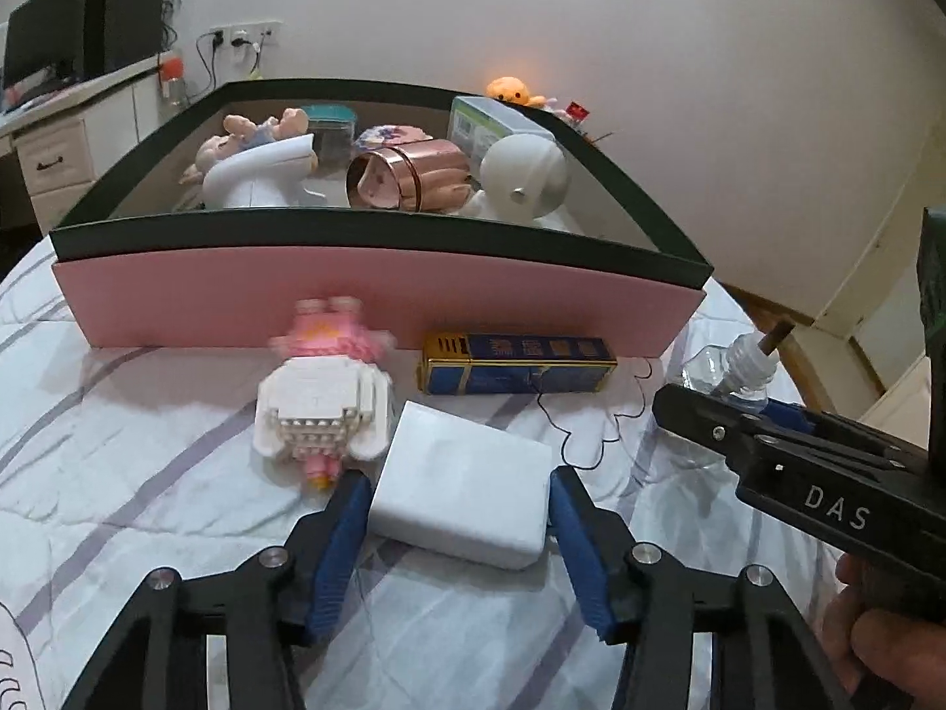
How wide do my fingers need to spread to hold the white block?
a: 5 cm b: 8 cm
a

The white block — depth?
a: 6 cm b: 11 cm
b

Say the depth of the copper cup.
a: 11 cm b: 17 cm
b

